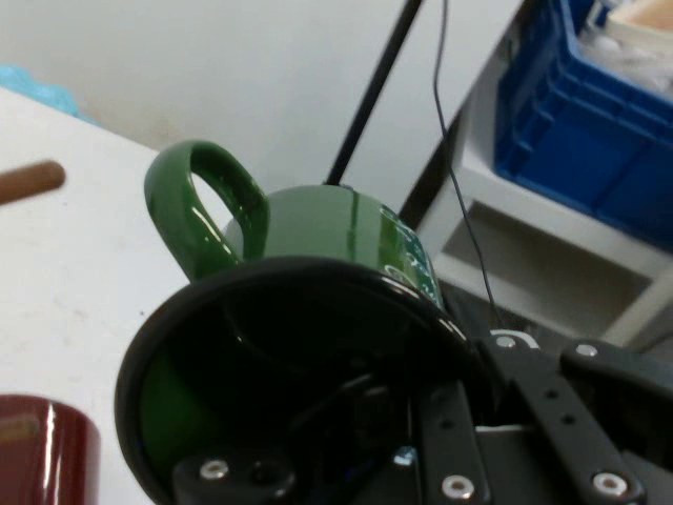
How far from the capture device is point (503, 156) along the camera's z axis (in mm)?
1046

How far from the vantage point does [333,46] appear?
0.936 metres

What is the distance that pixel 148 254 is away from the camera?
575mm

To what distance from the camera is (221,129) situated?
1.050 meters

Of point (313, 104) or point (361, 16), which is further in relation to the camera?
point (313, 104)

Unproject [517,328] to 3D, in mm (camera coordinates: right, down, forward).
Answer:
(410, 175, 1449)

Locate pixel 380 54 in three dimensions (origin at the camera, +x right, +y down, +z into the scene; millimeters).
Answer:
(63, -292, 942)

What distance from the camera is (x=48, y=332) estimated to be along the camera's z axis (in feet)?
1.601

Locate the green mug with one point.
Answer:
[317, 316]

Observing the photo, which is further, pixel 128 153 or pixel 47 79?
pixel 47 79

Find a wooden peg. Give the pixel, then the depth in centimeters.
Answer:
[32, 181], 18.1 centimeters

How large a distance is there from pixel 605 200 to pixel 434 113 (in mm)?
310

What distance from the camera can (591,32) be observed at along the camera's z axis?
107.7 centimetres

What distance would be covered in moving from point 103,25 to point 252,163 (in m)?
0.304

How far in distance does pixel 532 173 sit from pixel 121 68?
26.25 inches

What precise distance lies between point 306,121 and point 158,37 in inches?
9.94

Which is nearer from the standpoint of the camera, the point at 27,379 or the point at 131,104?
the point at 27,379

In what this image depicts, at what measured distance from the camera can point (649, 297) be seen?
1075mm

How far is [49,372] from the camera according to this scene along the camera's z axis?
46.7 centimetres
